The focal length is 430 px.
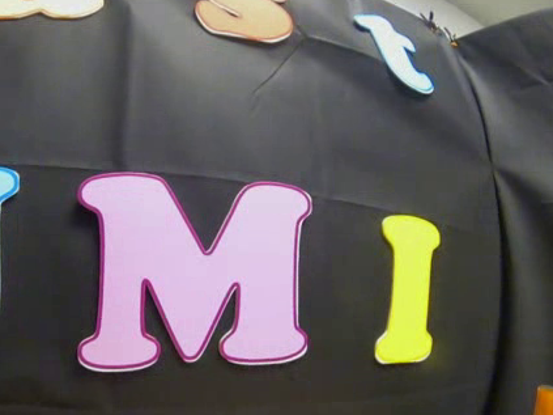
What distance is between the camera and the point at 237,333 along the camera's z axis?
60.7cm

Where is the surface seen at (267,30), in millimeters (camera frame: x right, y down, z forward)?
(18, -441, 860)

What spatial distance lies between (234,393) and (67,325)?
29.0 centimetres

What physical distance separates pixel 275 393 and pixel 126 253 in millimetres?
351

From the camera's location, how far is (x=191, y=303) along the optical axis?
588 mm

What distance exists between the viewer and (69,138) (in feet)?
1.942

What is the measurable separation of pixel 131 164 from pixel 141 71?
0.697ft

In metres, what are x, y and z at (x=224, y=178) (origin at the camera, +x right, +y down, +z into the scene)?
(-0.081, -0.052, 0.673)

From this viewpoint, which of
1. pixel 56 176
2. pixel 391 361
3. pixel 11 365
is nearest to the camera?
pixel 11 365

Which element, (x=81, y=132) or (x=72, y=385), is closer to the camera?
(x=72, y=385)

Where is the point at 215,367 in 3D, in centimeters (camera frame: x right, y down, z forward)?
(-8.6, 27.3, 58.9)

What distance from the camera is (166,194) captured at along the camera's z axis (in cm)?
61.9

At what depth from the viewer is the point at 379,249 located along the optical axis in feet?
2.554

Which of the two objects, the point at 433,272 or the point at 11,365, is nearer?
the point at 11,365

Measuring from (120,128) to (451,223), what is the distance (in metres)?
0.703

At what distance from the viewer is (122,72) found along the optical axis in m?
0.669

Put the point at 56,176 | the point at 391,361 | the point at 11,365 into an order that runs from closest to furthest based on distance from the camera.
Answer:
the point at 11,365
the point at 56,176
the point at 391,361

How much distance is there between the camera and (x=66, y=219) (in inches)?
21.56

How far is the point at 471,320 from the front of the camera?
0.855 m

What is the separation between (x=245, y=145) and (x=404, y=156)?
0.373 metres

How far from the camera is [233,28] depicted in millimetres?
825

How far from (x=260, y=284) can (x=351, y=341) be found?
0.693 feet

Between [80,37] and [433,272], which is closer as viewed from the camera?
[80,37]
